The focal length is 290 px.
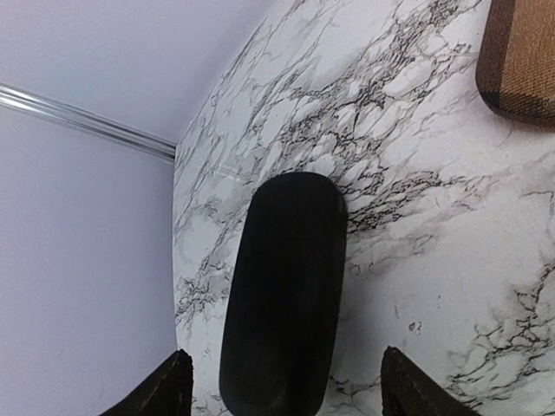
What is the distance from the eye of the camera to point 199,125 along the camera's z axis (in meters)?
0.49

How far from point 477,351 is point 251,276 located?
0.13 meters

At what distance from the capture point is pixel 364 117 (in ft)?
0.64

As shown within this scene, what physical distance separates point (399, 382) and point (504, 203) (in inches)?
3.76

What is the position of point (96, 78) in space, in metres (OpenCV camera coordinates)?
(-0.357, -0.260, 0.444)

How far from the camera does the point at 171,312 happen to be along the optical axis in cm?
42.0

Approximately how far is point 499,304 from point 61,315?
0.46 m

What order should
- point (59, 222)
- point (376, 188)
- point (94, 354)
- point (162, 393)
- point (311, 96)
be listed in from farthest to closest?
point (59, 222)
point (94, 354)
point (311, 96)
point (376, 188)
point (162, 393)

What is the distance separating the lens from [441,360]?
4.52 inches

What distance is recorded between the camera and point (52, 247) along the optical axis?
13.66 inches

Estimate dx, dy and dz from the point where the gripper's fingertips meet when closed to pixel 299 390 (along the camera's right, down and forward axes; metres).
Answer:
(0.007, 0.030, 0.028)

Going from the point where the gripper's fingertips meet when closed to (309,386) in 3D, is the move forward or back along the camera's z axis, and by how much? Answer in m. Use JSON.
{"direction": "forward", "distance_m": 0.029}

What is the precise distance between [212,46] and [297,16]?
209 millimetres

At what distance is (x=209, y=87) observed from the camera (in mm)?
512

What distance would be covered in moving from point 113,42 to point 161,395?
0.56m

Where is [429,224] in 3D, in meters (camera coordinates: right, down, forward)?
(0.077, 0.005, 0.141)

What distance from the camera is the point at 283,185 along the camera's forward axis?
0.592ft

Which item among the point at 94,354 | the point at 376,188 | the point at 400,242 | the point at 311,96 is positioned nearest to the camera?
the point at 400,242

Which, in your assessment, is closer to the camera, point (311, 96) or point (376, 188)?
point (376, 188)

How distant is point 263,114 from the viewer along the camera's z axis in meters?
0.31

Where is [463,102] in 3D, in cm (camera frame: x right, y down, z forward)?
(10.2, -6.3, 13.7)

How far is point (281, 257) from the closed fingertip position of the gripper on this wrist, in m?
0.07

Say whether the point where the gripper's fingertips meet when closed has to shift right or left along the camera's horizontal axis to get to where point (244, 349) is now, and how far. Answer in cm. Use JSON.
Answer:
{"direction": "left", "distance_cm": 2.2}

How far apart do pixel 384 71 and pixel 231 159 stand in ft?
0.69

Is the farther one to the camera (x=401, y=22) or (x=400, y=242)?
(x=401, y=22)

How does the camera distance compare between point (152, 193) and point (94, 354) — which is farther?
point (152, 193)

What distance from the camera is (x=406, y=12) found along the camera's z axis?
0.18 m
